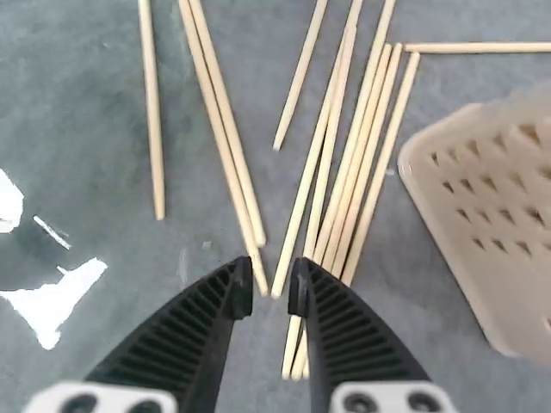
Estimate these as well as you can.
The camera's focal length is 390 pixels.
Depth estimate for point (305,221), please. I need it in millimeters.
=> Roughly 220 millimeters.
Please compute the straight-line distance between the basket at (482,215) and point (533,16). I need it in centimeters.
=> Roughly 15.2 centimeters.
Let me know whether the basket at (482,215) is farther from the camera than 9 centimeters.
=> Yes.
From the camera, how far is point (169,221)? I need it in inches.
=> Roughly 8.3 inches.
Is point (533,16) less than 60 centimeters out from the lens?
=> Yes.
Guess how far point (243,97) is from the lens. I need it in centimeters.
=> Roughly 21.8 centimeters.
